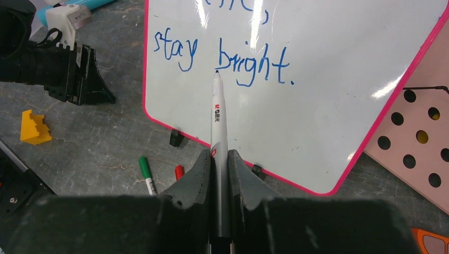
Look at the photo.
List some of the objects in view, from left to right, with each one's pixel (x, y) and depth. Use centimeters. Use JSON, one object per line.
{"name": "yellow plastic block", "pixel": [33, 131], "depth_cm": 43.8}
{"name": "green marker", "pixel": [144, 165], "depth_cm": 40.6}
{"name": "whiteboard with pink frame", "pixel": [308, 83], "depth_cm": 27.8}
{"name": "pink perforated board", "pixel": [411, 141], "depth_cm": 31.6}

